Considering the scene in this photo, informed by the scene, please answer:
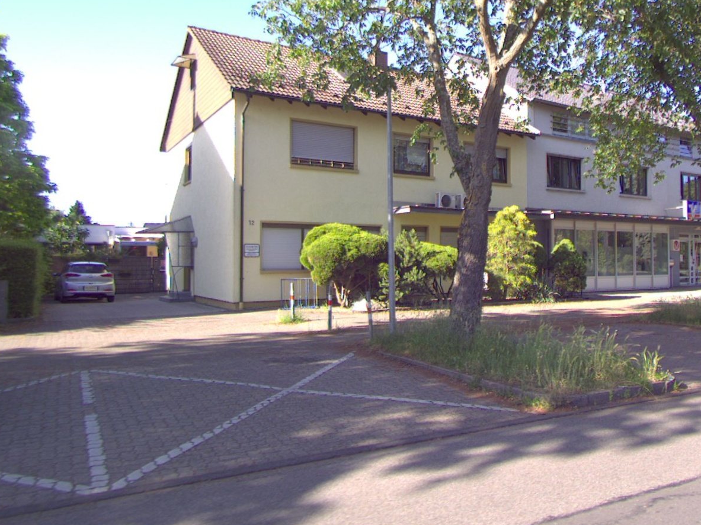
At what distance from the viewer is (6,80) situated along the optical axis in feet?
93.3

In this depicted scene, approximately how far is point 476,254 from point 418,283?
7.61 metres

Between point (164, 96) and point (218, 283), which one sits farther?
point (164, 96)

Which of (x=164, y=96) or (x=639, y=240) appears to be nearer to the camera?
(x=164, y=96)

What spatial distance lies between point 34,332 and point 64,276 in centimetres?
1100

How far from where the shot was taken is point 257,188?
56.0ft

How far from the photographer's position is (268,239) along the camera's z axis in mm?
17459

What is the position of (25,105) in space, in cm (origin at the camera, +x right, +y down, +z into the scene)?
(-1491, -704, 2830)

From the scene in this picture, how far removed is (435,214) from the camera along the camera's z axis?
65.8 ft

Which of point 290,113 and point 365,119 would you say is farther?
point 365,119

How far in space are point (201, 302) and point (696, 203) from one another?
2405cm

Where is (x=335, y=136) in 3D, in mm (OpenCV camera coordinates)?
(-446, -3837, 18394)

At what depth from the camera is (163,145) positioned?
24617 mm

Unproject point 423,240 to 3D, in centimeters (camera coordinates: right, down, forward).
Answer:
(223, -63, 1751)

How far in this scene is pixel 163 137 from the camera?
24.3 meters

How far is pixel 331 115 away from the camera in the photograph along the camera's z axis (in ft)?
59.5

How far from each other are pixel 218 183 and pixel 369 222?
4.79 m

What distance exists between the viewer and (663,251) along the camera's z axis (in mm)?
25612

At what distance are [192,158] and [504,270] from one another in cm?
1121

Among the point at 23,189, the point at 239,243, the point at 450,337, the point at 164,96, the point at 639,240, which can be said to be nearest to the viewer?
the point at 450,337

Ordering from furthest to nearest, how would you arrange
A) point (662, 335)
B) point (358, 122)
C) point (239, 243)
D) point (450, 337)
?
1. point (358, 122)
2. point (239, 243)
3. point (662, 335)
4. point (450, 337)

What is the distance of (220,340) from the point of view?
1056cm

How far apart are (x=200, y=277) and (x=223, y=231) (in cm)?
298
